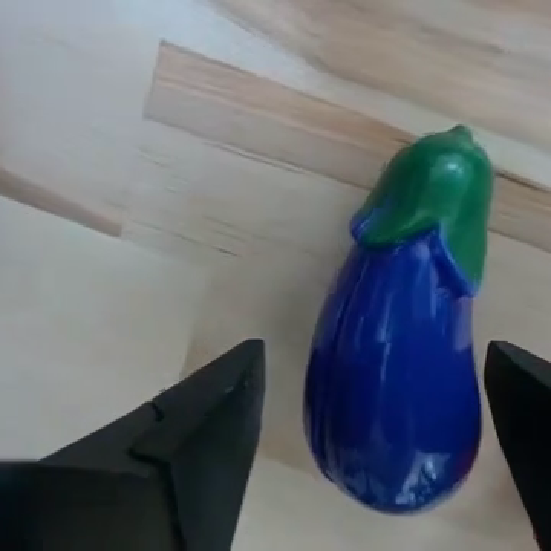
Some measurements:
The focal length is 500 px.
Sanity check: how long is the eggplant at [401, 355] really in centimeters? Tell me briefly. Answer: 6.7 cm or so.
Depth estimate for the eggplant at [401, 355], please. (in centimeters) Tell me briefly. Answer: Close to 8.6 cm.
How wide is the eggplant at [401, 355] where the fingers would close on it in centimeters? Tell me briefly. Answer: I'd put it at 2.8 cm.
